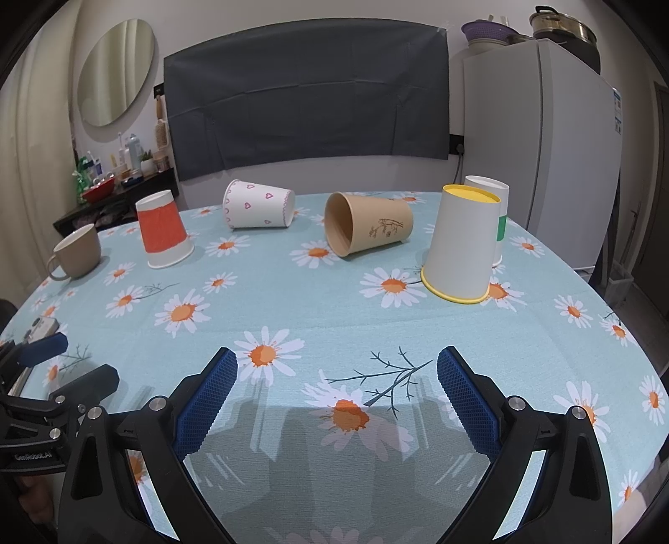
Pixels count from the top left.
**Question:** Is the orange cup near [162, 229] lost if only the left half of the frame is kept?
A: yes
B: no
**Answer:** B

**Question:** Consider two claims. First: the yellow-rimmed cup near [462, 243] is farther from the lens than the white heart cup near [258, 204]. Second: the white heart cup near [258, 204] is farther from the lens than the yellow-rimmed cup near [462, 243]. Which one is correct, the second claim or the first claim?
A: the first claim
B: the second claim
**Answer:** B

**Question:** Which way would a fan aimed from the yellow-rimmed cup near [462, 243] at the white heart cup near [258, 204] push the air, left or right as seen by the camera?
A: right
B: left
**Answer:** B

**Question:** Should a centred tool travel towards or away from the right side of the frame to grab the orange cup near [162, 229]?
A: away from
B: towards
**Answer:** A

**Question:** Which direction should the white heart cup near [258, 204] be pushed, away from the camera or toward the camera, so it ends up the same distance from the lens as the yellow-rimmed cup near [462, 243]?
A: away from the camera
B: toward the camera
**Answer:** B

